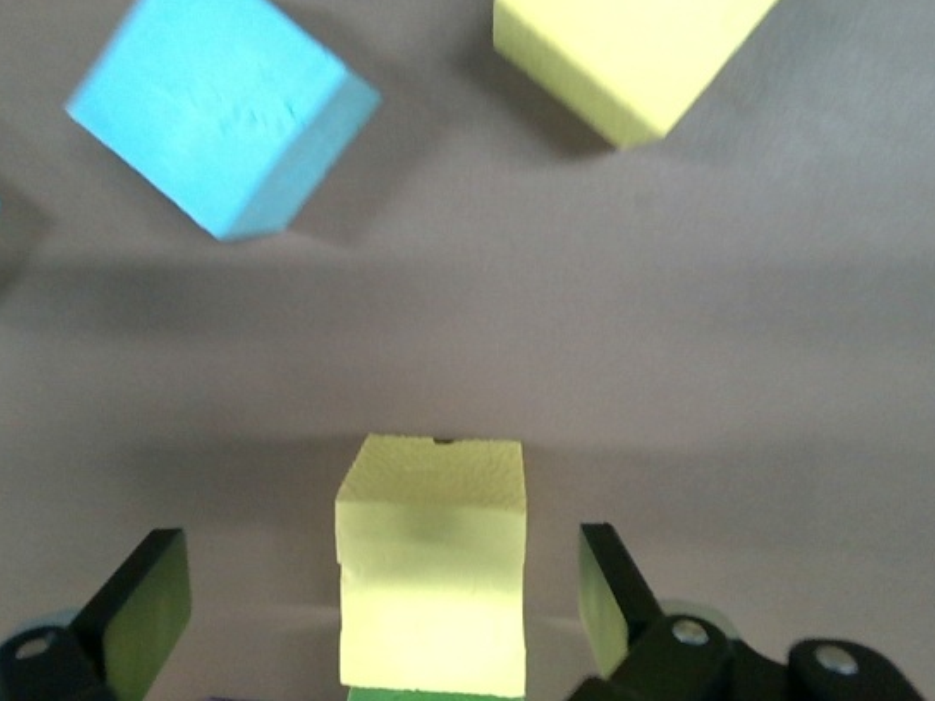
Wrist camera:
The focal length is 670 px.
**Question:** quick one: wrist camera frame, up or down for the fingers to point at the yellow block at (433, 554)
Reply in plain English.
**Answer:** Per the wrist feed, pointing the jaws at the yellow block at (433, 554) needs a move down.

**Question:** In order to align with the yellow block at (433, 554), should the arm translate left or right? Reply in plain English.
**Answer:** For alignment with the yellow block at (433, 554), the direction of travel is right.

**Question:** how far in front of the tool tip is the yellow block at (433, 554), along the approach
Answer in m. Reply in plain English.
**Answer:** Only counting the approach direction, the yellow block at (433, 554) is forward of the fingertip plane by 0.034 m.

